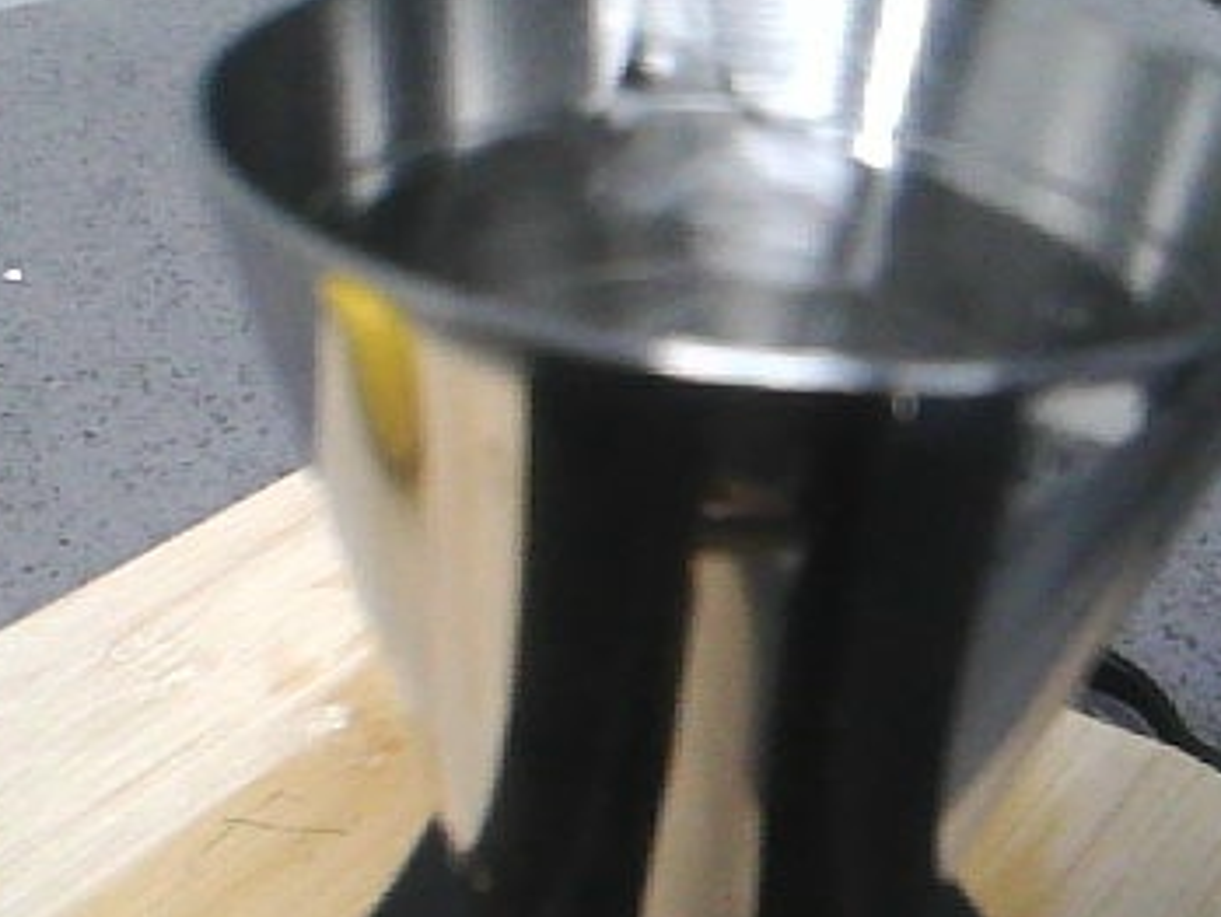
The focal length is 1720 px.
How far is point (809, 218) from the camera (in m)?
0.105
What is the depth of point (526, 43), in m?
0.101
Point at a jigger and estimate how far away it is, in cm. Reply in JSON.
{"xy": [771, 372], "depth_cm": 5.5}
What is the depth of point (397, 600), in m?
0.071
